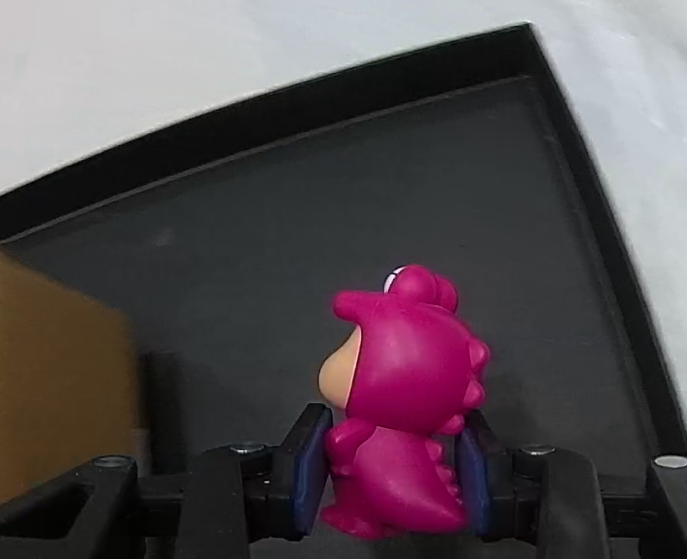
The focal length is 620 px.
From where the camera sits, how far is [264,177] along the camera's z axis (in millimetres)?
279

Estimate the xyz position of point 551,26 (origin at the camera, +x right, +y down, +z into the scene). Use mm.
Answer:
(102, -127, 284)

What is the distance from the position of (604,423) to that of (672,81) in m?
0.165

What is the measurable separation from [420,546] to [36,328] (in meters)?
0.150

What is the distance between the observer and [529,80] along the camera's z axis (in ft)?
0.862

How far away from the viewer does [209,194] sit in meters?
0.284

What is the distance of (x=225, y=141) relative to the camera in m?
0.279

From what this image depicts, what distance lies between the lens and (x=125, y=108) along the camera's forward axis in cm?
34.2

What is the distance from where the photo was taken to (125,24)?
0.376 metres

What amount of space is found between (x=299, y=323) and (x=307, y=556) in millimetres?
91

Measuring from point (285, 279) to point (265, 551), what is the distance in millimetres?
109

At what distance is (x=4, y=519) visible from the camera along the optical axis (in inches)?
2.91

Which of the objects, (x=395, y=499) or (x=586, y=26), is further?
(x=586, y=26)

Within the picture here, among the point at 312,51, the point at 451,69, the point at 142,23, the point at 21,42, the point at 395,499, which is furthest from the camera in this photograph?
the point at 21,42

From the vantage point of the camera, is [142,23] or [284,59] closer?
[284,59]

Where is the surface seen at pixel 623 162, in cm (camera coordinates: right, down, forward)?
(12.0, -5.1, 24.8)

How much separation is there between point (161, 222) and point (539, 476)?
23.2 cm

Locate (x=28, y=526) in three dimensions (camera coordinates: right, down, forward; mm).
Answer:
(-46, 35, 77)

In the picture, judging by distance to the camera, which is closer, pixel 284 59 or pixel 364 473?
pixel 364 473

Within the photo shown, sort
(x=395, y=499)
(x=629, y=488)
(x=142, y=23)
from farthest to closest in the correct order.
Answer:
1. (x=142, y=23)
2. (x=395, y=499)
3. (x=629, y=488)

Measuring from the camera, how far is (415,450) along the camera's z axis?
0.122 metres

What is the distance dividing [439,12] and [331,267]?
0.508ft

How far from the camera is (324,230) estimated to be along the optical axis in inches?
10.33
